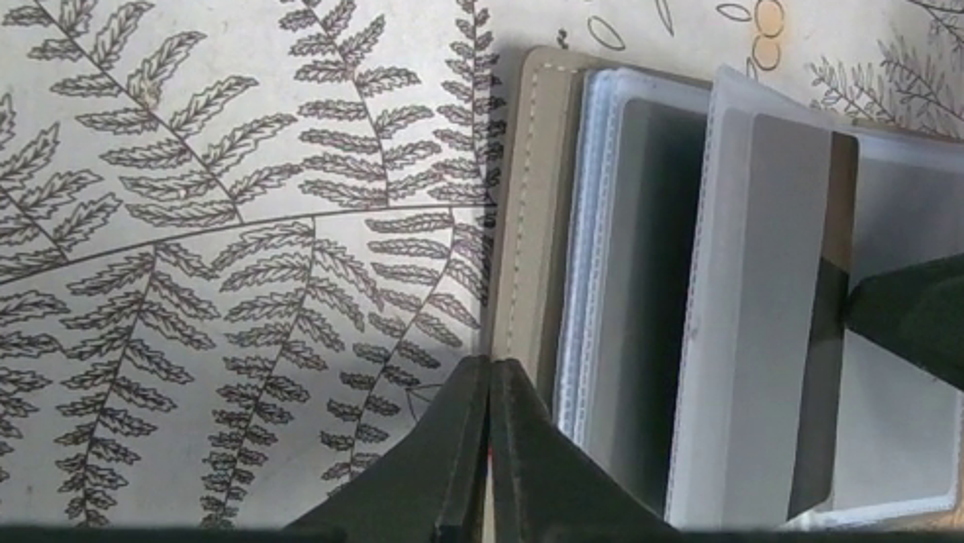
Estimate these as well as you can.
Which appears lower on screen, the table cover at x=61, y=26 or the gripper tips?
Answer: the gripper tips
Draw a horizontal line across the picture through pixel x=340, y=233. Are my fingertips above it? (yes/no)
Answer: no
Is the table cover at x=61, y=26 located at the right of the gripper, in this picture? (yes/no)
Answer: no
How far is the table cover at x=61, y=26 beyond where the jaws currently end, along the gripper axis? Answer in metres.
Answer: 0.016
